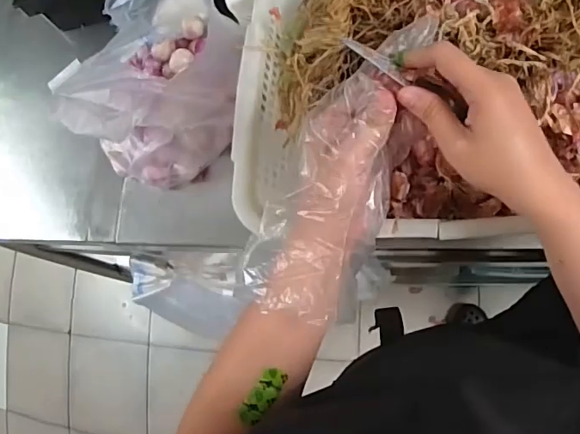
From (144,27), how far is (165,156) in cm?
13.8

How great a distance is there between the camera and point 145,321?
4.680 feet

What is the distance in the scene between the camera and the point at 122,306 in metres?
1.431

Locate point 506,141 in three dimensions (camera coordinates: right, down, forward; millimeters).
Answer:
(127, -45, 291)

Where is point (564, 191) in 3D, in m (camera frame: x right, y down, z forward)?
(0.169, -0.016, 0.295)

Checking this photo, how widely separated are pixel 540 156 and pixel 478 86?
58mm

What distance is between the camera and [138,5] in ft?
1.636

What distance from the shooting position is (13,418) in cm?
149.1

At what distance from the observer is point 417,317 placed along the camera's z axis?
3.939ft

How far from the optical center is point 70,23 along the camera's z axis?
67.0 cm

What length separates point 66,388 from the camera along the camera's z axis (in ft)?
4.782

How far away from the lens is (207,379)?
380 mm

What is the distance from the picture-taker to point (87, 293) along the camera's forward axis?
1.474 m

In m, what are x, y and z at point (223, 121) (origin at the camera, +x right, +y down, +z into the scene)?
(-0.069, -0.095, 0.522)
